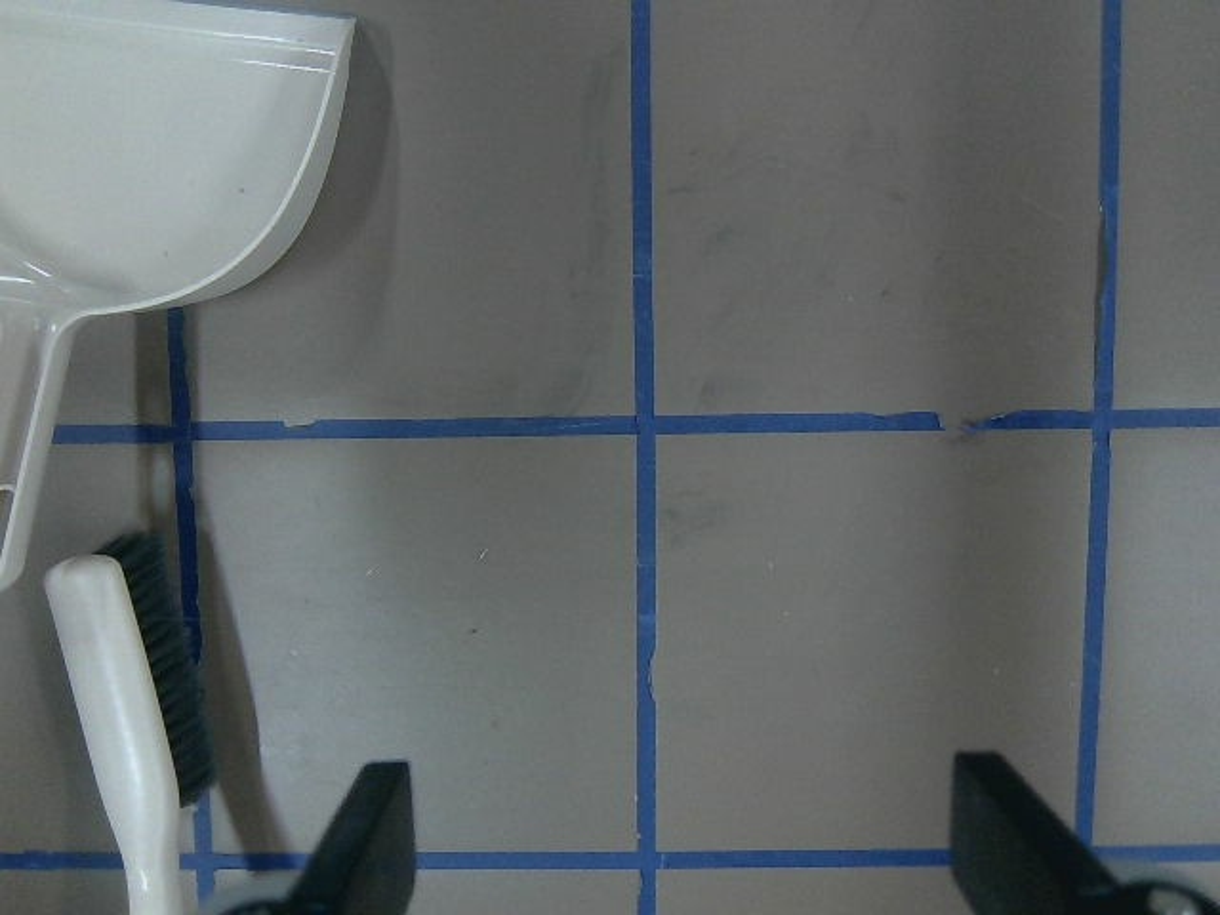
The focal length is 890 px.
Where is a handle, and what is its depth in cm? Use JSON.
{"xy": [86, 589], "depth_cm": 41.3}
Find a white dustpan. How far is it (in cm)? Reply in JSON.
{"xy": [166, 124], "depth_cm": 44.8}
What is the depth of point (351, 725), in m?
0.480
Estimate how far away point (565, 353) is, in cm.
45.9
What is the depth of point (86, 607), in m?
0.414
